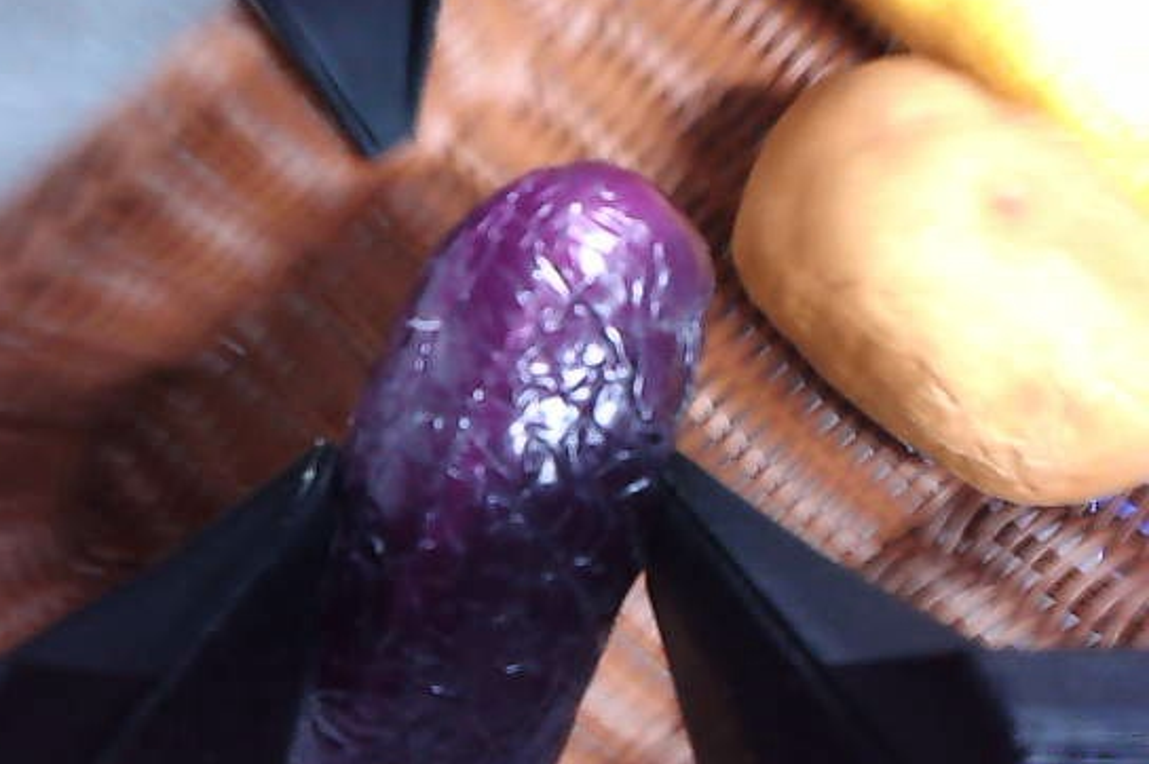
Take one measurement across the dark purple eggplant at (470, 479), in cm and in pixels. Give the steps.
Real size ≈ 3.6 cm
Endpoints: (348, 443), (639, 530)
Size in pixels = √((639 − 348)² + (530 − 443)²) = 304 px
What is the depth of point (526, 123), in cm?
21.5
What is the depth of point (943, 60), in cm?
19.5
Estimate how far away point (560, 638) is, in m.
0.109
